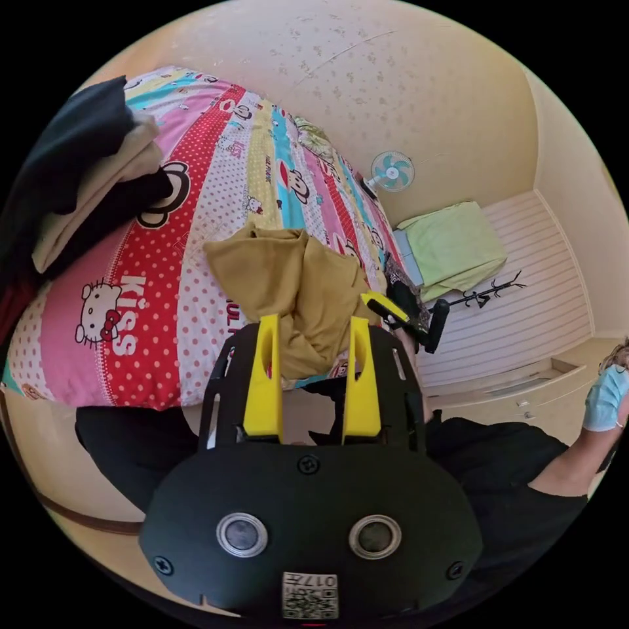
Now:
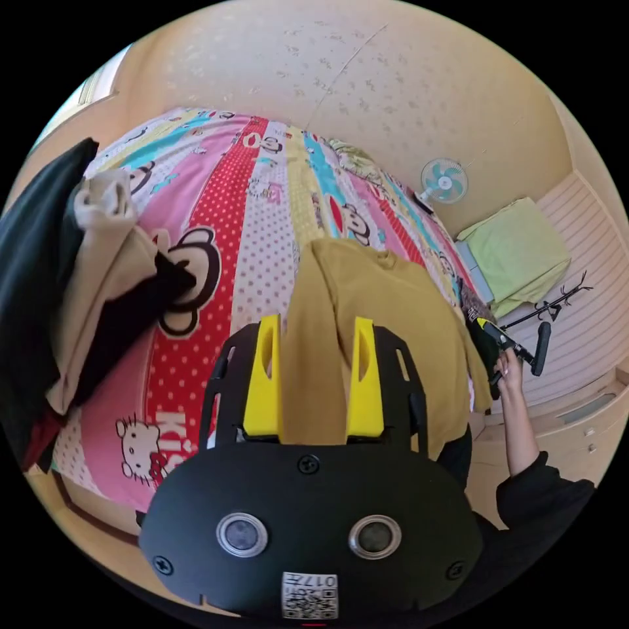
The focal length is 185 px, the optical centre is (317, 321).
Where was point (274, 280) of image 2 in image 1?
[226, 205]
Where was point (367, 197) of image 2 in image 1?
[315, 170]
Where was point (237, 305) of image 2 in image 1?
[197, 214]
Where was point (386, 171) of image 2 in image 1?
[341, 154]
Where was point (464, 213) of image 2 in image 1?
[407, 205]
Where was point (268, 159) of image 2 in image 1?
[237, 123]
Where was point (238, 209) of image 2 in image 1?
[208, 155]
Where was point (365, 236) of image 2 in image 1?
[305, 196]
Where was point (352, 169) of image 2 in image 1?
[308, 145]
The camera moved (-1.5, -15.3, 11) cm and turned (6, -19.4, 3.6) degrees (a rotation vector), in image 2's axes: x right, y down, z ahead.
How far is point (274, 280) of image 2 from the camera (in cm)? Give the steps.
Same point in image 1: (226, 205)
Lens distortion: too large to triangulate
Estimated depth ≈ 34.5 cm
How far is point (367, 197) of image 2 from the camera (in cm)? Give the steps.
Same point in image 1: (315, 170)
Lens distortion: too large to triangulate
Estimated depth ≈ 76.0 cm
